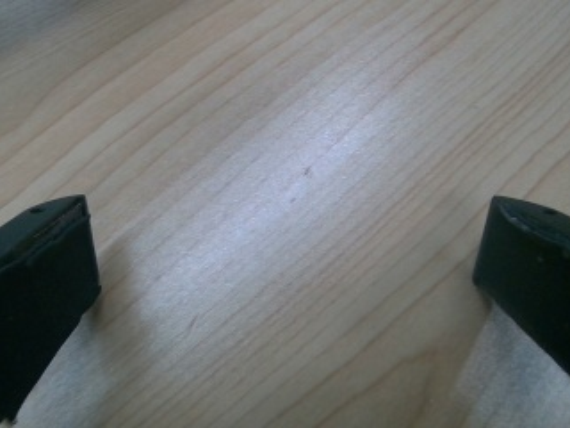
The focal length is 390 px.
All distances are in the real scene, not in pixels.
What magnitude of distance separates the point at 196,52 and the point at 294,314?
0.089 m

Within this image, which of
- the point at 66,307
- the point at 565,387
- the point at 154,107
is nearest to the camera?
the point at 66,307

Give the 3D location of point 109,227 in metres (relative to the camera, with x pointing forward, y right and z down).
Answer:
(0.103, -0.048, 0.004)

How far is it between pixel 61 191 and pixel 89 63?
4.6cm

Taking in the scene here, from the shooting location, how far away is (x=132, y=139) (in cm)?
11.2

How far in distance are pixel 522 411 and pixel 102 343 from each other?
0.331 ft

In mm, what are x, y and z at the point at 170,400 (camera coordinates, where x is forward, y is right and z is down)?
(89, -27, 44)

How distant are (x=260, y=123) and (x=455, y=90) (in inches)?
2.45

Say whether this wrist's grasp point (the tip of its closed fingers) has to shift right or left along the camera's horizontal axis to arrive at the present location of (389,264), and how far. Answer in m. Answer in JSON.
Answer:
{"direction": "right", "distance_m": 0.024}

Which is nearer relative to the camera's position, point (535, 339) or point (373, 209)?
point (535, 339)

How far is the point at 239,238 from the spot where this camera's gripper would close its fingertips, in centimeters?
1.8

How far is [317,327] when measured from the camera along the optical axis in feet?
0.316

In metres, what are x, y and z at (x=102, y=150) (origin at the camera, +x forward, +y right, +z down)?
(0.111, -0.054, -0.019)

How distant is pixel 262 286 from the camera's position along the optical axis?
0.326 feet

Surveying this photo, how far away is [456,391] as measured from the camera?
0.093 meters

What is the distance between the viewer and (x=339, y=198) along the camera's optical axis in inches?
4.30

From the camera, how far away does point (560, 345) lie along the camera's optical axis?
0.233 feet

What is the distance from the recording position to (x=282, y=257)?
0.102 metres

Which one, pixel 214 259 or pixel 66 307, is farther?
pixel 214 259

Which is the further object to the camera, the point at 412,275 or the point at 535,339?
the point at 412,275

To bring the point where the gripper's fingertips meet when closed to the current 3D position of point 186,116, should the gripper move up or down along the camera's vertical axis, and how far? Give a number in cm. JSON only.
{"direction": "up", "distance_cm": 3.2}

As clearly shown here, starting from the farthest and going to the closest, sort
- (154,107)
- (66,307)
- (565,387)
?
(154,107) → (565,387) → (66,307)

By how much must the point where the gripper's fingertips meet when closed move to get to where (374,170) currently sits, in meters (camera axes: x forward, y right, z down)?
(0.001, 0.023, -0.015)

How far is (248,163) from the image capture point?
11.2cm

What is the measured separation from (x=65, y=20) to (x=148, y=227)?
0.277 ft

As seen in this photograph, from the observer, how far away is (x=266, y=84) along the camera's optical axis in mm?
122
